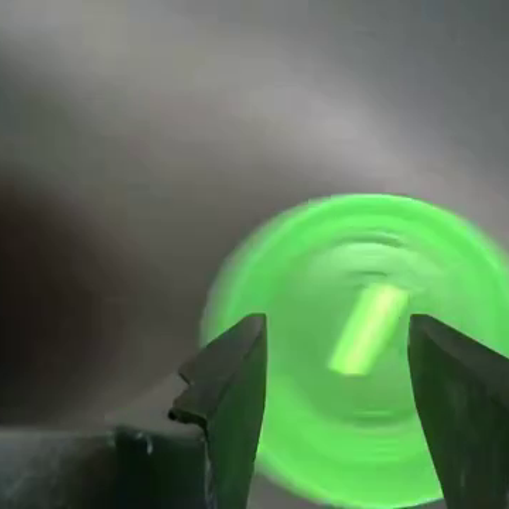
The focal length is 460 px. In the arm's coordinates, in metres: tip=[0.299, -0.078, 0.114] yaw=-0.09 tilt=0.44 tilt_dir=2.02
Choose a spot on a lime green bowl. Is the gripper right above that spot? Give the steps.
Lime green bowl: at (362, 259)
Spot straight below the gripper: (364, 301)
Gap right in the picture ≈ -0.001 m
Gap up in the picture ≈ 0.019 m
Picture right, in the arm's axes = (cos(yaw), sin(yaw)) = (cos(-0.09), sin(-0.09)) = (0.996, -0.090)
Picture up, in the arm's axes = (-sin(yaw), cos(yaw)) = (0.090, 0.996)
Move = gap right × picture right + gap up × picture up = -0.001 × (0.996, -0.090) + 0.019 × (0.090, 0.996) = (0.001, 0.019) m
Goal = tip + move = (0.299, -0.078) + (0.001, 0.019) = (0.300, -0.059) m
Distance to move = √(0.001² + 0.019²) = 0.019 m
Lined up (within 0.02 m)? 0.019 < 0.02, so yes
